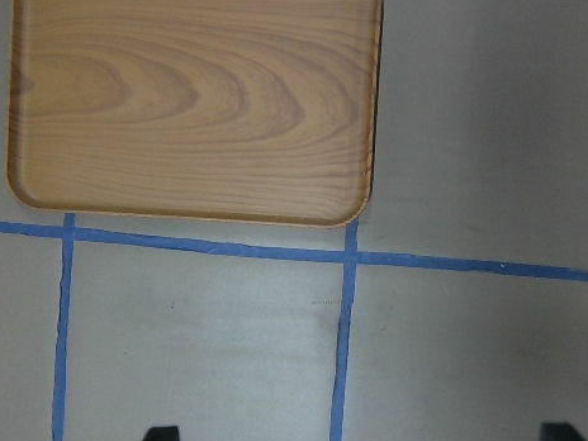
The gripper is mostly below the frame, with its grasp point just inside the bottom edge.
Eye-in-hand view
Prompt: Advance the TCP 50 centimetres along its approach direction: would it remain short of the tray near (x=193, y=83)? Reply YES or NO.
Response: NO

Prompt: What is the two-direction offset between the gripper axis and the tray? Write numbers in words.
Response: Eleven centimetres to the left and fourteen centimetres up

